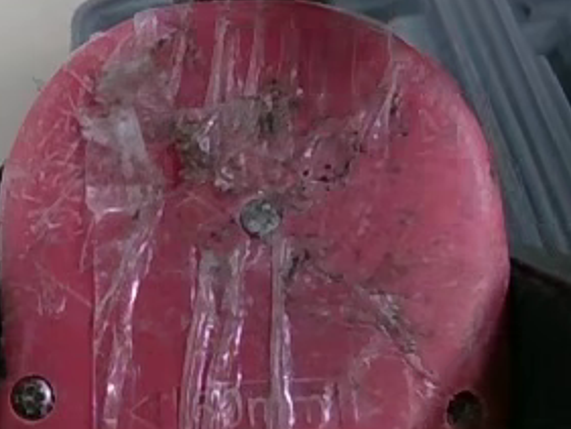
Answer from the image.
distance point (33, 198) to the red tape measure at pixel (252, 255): 2.6 cm
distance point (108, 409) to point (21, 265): 1.9 cm
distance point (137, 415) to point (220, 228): 2.2 cm
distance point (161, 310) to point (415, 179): 3.2 cm
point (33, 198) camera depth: 9.0 cm
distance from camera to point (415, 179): 9.2 cm
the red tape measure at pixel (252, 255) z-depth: 8.8 cm
